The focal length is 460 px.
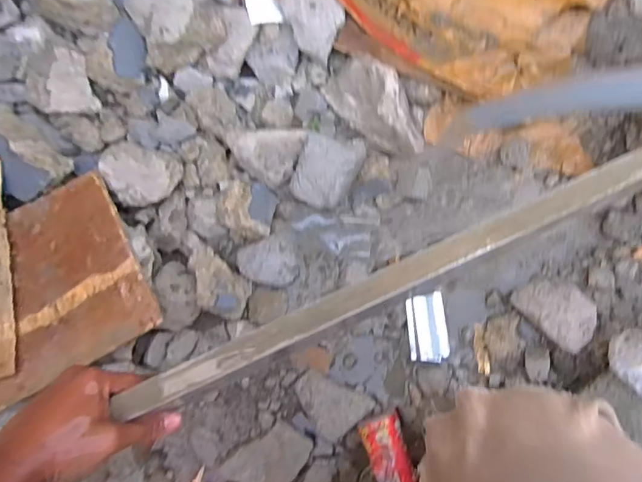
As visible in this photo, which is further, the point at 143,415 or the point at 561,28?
the point at 561,28

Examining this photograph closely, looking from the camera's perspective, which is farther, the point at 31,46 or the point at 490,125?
the point at 31,46

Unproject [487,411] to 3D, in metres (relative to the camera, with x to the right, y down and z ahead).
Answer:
(0.096, 0.097, 0.252)

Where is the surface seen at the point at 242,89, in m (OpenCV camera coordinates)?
(-0.118, -0.244, 0.779)

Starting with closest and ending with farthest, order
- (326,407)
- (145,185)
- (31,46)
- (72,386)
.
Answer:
(72,386) → (326,407) → (145,185) → (31,46)

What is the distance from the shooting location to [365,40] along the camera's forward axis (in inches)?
28.58

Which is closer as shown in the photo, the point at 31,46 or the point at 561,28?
the point at 561,28

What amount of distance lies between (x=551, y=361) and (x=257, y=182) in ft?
1.687

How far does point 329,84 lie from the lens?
0.755 meters

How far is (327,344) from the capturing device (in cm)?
69.9

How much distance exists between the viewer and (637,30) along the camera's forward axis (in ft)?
2.204

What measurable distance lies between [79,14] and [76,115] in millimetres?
144

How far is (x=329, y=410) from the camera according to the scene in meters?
0.659

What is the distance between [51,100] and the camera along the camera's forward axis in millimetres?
787

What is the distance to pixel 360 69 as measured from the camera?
2.246 ft

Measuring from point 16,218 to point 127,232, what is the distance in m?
0.157

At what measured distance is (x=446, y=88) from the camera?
701 mm

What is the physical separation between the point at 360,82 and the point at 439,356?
0.421 metres

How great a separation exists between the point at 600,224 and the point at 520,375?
0.255 meters

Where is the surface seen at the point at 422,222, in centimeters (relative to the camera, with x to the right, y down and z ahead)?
(16.0, -2.9, 69.6)

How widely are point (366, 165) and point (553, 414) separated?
521mm

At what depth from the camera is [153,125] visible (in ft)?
2.456

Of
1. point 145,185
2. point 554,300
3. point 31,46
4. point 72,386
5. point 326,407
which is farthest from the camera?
point 31,46
